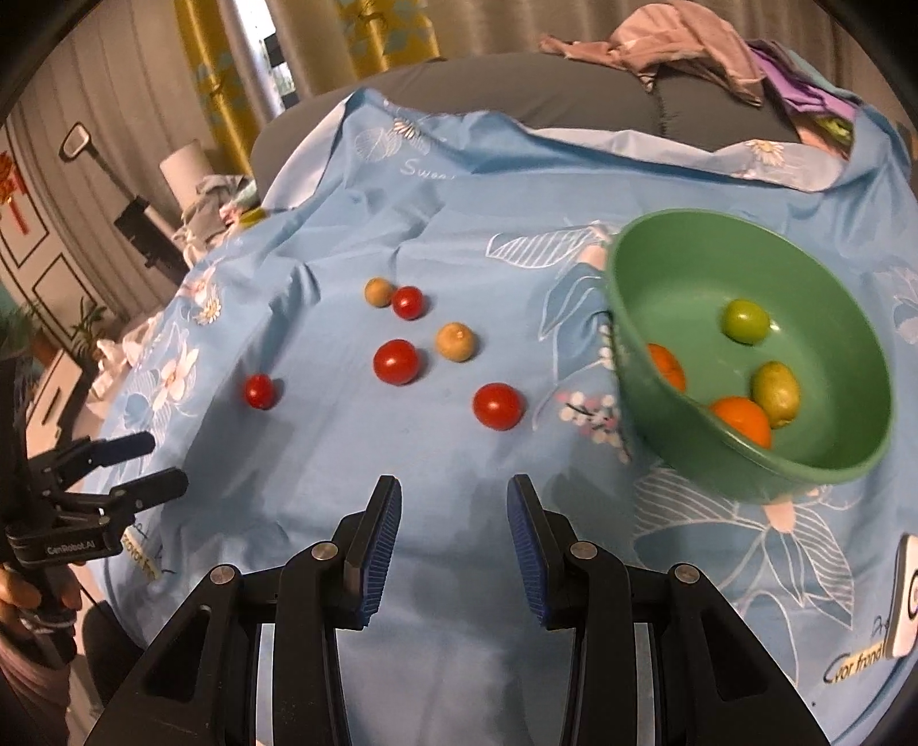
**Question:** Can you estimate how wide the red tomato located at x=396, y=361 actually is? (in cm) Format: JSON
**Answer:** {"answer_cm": 3.1}

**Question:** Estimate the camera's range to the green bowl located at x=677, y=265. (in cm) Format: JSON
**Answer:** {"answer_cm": 21.4}

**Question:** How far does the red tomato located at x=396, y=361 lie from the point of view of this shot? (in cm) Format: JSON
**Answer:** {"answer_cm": 23.1}

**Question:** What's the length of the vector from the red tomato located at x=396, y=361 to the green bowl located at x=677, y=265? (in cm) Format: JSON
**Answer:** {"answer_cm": 21.7}

